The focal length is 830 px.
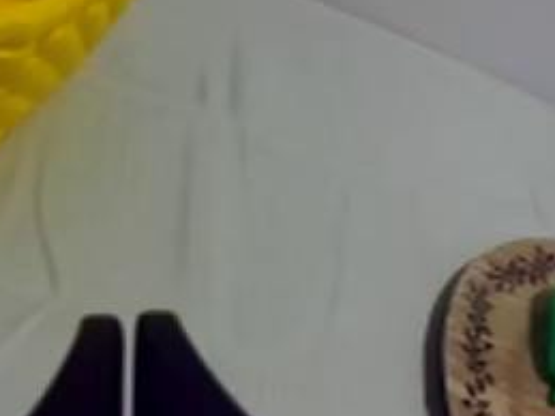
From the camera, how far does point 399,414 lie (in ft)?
1.31

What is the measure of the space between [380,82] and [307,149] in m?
0.14

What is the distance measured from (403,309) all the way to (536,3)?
388mm

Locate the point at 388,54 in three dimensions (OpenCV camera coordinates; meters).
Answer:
(0.097, -0.129, 0.697)

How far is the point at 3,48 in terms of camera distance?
11.97 inches

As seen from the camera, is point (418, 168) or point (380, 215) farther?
point (418, 168)

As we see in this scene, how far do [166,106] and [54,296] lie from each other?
0.596ft

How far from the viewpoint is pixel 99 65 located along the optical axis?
0.51 metres

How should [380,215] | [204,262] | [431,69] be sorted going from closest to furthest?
[204,262]
[380,215]
[431,69]

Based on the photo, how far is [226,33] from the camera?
609mm

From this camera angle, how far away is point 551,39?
740mm

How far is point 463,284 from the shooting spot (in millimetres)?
484

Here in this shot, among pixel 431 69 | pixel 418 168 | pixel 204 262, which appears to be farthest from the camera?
pixel 431 69

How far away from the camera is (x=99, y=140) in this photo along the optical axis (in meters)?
0.46

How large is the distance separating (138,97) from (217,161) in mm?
67

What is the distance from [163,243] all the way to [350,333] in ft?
0.35

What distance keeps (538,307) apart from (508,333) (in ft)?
0.15

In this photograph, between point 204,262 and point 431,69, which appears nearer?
point 204,262

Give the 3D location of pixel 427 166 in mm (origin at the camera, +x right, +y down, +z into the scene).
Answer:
(109, -30, 593)

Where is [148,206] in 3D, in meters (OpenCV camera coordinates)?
(-0.068, -0.001, 0.437)

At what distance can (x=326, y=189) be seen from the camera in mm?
518

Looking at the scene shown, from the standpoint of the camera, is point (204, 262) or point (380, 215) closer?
point (204, 262)

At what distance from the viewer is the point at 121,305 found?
37.8cm
